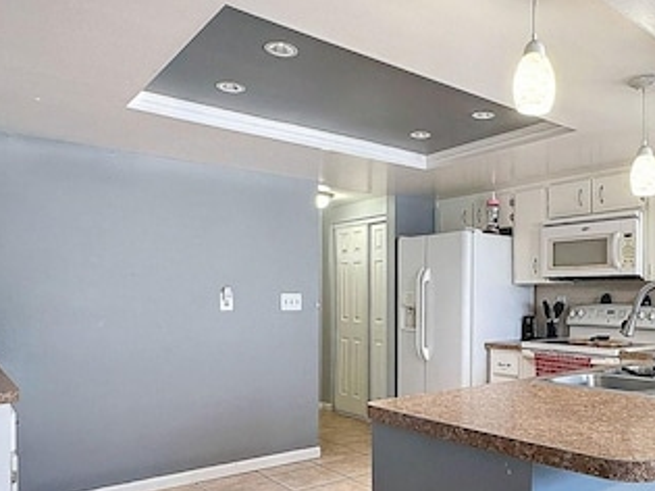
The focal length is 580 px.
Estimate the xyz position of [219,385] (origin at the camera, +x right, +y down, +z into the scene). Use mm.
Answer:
(-677, 956, 4078)

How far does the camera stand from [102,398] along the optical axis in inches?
147

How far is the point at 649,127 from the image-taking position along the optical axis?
2.81 metres

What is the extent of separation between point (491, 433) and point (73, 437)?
3.07 meters

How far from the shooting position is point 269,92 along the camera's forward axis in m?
3.01

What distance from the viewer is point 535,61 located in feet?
4.92

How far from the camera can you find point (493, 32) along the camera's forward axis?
1926 mm

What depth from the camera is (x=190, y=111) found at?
3.21m

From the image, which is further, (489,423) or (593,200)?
(593,200)

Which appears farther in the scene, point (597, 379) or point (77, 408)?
point (77, 408)

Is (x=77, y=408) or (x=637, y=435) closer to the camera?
(x=637, y=435)

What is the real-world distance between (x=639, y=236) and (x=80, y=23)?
3075 mm

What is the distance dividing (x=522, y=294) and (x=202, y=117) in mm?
2758

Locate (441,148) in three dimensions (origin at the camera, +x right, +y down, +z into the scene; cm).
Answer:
(79, -64, 386)

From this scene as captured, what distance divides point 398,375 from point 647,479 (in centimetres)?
416

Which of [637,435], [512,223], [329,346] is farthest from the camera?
[329,346]

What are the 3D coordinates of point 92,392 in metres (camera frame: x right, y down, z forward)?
(-1.31, 0.87, 3.70)

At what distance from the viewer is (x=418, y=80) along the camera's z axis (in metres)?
2.68

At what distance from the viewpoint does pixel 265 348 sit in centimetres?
427

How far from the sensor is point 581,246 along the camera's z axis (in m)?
3.78

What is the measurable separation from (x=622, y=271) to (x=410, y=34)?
2.35 meters

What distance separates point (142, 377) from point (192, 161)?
1391 millimetres

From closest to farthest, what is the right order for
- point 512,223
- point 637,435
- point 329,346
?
point 637,435 → point 512,223 → point 329,346
